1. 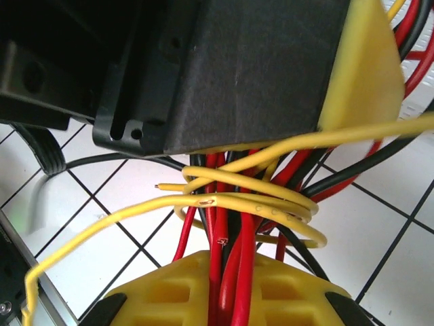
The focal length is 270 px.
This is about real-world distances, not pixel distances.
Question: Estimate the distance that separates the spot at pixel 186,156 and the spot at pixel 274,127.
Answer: Around 10.8 inches

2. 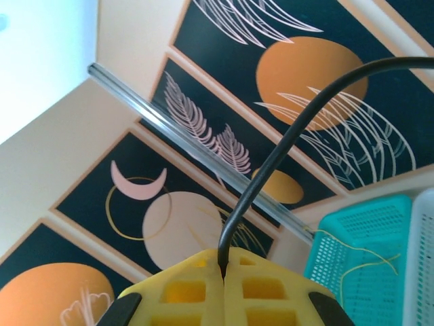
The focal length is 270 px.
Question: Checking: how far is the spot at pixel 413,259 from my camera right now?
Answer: Around 18.8 inches

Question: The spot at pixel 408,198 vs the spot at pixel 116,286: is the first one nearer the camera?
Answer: Yes

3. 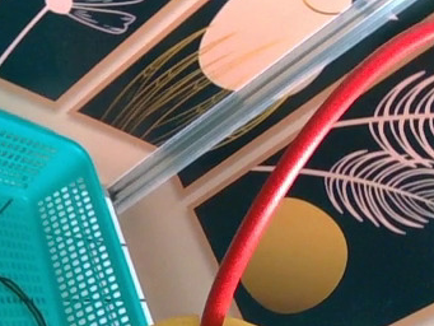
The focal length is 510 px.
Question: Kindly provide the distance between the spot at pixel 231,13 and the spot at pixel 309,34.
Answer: Around 6.9 inches

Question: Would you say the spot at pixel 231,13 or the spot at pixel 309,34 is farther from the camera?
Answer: The spot at pixel 309,34

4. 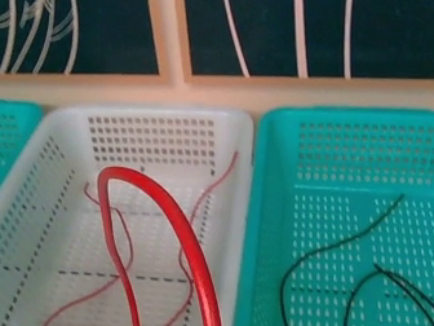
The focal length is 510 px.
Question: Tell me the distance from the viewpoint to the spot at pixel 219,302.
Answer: Around 17.0 inches

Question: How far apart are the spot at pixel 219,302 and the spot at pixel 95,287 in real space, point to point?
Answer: Around 7.6 inches

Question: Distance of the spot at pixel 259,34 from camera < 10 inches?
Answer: No

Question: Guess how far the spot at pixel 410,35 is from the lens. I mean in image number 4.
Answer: Around 24.0 inches

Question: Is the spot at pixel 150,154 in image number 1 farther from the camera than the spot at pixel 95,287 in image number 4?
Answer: No

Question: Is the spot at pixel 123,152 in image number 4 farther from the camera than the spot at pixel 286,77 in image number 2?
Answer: Yes

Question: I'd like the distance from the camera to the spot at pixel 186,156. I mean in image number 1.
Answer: Around 13.1 inches

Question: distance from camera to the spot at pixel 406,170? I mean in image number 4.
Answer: Around 25.2 inches

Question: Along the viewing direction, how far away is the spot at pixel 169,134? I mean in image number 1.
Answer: Around 2.6 inches

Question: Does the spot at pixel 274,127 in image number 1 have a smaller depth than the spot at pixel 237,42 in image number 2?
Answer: Yes

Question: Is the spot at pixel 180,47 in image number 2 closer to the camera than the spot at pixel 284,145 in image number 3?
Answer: Yes

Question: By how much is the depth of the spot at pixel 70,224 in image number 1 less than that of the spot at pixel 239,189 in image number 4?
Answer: 7.7 inches

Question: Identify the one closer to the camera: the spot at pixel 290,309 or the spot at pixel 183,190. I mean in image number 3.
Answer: The spot at pixel 290,309

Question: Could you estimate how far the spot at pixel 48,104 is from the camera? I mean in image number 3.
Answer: Around 27.4 inches

